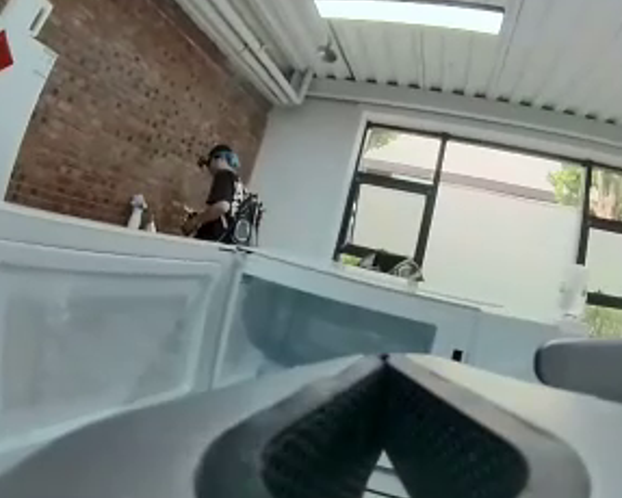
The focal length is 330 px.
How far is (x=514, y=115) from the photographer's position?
95.26 inches

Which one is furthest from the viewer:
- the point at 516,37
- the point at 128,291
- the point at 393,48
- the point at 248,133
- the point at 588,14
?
the point at 248,133

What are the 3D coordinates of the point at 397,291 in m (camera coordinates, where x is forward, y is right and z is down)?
(0.376, 0.100, 0.052)

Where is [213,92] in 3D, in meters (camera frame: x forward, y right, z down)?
(2.569, -0.866, -1.289)

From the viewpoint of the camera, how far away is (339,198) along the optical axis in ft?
10.280

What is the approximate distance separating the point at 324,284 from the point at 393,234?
2843mm

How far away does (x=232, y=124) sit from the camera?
292.0cm

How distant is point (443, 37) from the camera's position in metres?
1.954

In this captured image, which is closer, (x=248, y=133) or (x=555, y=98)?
(x=555, y=98)

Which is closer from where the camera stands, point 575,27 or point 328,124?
point 575,27

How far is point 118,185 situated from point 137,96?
0.599 m

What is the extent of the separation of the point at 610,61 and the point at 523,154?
1.262m

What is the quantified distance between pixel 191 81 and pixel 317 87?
4.368 ft

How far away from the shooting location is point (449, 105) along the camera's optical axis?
2638mm

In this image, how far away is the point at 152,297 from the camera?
339mm

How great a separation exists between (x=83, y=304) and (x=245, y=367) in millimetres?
295

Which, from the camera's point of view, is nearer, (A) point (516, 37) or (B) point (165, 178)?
(A) point (516, 37)

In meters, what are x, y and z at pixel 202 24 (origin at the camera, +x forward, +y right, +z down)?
(2.153, -0.906, -1.666)

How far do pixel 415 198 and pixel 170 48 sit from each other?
2484mm

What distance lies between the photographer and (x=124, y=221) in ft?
7.192

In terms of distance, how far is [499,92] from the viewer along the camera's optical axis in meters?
2.364

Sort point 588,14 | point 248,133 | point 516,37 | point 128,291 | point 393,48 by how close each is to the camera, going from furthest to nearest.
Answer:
1. point 248,133
2. point 393,48
3. point 516,37
4. point 588,14
5. point 128,291

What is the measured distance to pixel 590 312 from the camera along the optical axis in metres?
2.434
